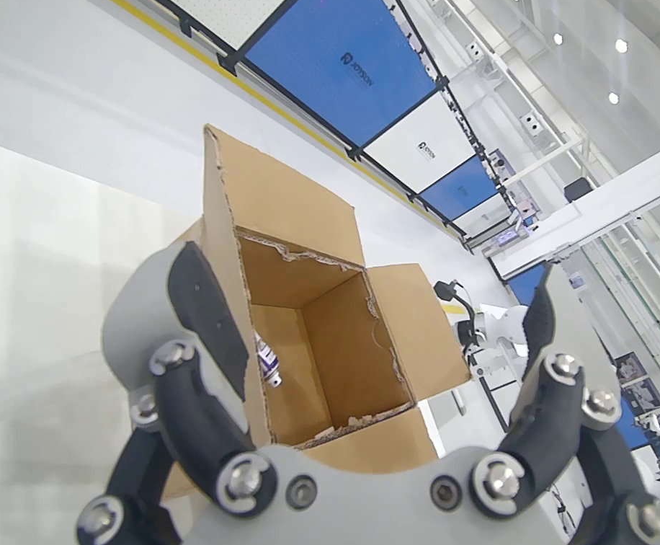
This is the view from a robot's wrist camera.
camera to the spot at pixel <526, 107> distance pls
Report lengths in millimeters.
About 5660 millimeters
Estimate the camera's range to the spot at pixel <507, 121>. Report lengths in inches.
About 225 inches
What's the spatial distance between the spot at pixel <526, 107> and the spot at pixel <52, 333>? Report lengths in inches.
About 284 inches
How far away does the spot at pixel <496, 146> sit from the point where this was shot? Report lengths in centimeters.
About 578 centimeters
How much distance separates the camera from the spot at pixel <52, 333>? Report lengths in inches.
About 14 inches
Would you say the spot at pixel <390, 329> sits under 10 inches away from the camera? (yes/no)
No
